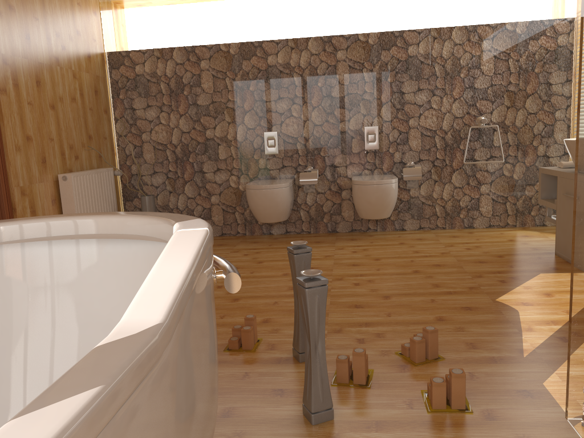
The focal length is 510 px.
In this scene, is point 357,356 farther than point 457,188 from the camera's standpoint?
No

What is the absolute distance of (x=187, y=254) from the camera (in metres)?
1.04

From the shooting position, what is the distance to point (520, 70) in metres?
4.17

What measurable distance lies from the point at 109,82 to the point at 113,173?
2.81 ft

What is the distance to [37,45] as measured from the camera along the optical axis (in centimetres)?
353

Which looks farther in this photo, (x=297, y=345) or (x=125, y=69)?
(x=125, y=69)

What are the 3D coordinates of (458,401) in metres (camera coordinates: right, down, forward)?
(0.53, 0.58, 1.61)

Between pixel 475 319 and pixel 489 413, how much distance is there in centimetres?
82

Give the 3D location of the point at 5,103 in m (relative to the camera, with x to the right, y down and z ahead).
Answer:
(-1.80, -0.73, 3.18)

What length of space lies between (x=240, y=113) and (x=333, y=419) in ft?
10.9

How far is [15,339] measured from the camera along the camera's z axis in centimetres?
143

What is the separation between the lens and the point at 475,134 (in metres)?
4.29

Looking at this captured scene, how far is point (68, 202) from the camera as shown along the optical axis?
3706mm

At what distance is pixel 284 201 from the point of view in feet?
13.6

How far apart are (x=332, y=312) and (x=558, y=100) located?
2.96 meters

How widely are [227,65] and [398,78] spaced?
58.3 inches

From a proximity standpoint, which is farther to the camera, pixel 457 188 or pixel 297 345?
pixel 457 188

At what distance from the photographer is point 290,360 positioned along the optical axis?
204 centimetres

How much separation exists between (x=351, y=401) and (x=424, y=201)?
3.00m

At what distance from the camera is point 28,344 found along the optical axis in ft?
4.72

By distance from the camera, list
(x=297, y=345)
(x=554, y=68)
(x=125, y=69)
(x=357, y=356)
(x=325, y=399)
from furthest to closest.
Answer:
1. (x=125, y=69)
2. (x=554, y=68)
3. (x=297, y=345)
4. (x=357, y=356)
5. (x=325, y=399)

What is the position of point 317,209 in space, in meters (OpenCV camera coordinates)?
(0.23, -0.08, 4.54)

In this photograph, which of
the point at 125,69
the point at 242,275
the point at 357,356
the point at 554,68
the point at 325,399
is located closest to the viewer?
the point at 325,399
